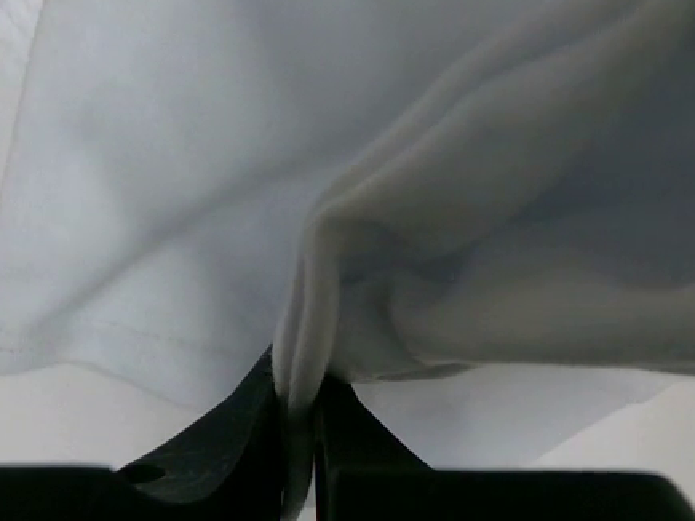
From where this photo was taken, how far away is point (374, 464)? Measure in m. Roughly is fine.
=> The depth is 0.08 m.
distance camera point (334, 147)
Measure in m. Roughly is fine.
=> Around 0.15 m.
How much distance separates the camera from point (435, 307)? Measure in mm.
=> Somewhere near 156 mm.
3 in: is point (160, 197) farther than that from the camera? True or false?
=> True
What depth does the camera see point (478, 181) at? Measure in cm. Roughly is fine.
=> 16 cm from the camera.
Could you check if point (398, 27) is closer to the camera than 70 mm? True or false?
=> False
